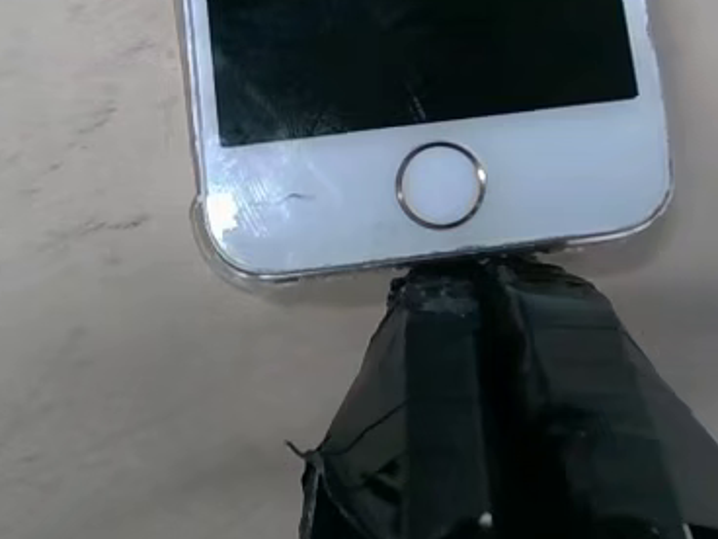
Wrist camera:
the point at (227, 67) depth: 9.4 cm
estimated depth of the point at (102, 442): 10.6 cm
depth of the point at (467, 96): 9.3 cm
